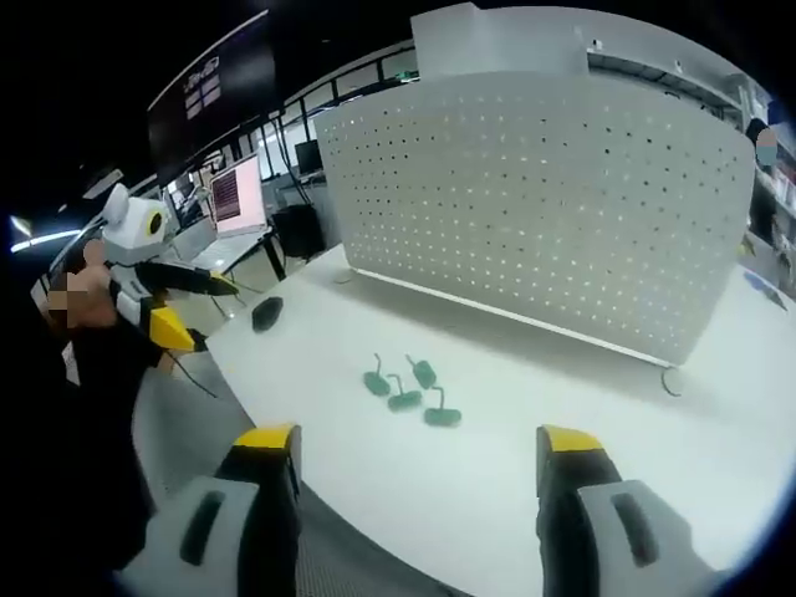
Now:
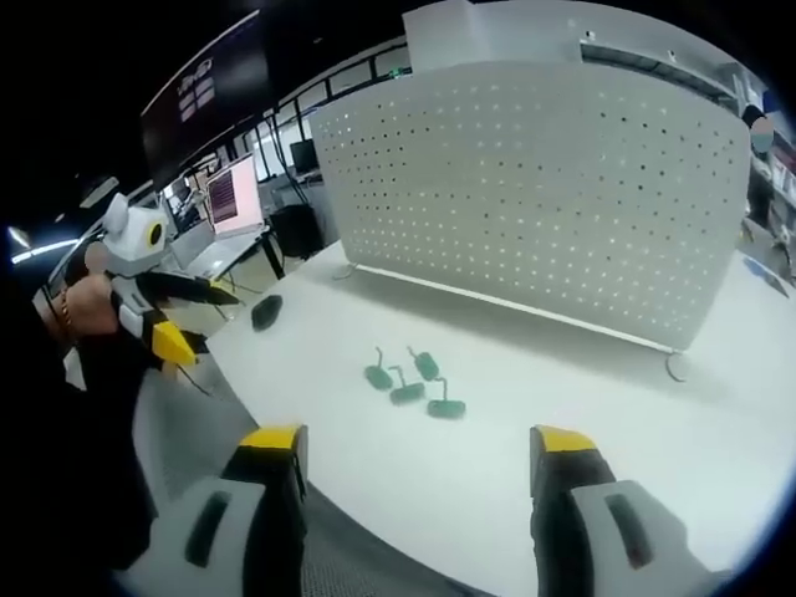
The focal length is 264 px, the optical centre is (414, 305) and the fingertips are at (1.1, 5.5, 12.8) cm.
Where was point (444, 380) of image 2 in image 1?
[441, 389]
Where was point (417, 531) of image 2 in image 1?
[412, 535]
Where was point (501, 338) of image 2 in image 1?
[500, 350]
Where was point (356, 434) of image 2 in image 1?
[353, 439]
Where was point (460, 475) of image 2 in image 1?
[456, 482]
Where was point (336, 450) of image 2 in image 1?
[333, 454]
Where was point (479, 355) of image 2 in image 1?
[477, 365]
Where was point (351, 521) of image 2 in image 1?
[346, 524]
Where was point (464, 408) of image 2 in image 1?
[460, 417]
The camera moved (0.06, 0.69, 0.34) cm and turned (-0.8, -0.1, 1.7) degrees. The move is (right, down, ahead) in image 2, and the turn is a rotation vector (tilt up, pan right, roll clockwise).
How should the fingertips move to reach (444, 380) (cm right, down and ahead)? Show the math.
Same point in image 1: (441, 389)
Lens distortion: small
Without the rotation = (441, 389) rotated by (0.8, 0.1, -1.7) degrees = (444, 384)
Shift in y = 384 − 380 = 4 px, too small to triangulate
Estimated depth ≈ 33.1 cm
Right of the camera ≈ 3.8 cm
Down from the camera ≈ 9.8 cm
From the fingertips = (right, down, depth) − fingertips = (3.8, 9.8, 33.1) − (1.1, 5.5, 12.8) = (2.7, 4.3, 20.3) cm
Would the fingertips close on that exact spot? no
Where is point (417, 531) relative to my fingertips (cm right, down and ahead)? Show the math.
Same point in image 1: (412, 535)
Lens distortion: too large to triangulate
Estimated depth ≈ 18.6 cm
Right of the camera ≈ 0.2 cm
Down from the camera ≈ 22.2 cm
From the fingertips = (right, down, depth) − fingertips = (0.2, 22.2, 18.6) − (1.1, 5.5, 12.8) = (-0.9, 16.7, 5.8) cm
Would the fingertips close on that exact spot? no
